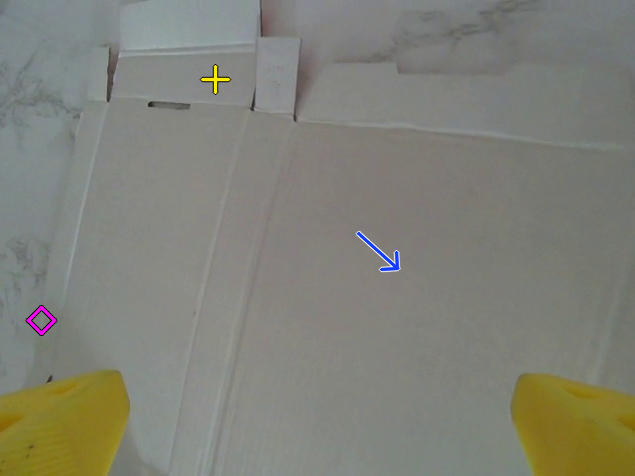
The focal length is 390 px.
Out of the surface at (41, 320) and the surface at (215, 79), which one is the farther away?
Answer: The surface at (41, 320) is farther.
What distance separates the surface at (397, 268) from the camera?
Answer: Maybe 5.9 inches.
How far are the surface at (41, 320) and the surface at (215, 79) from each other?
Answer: ~8.8 inches
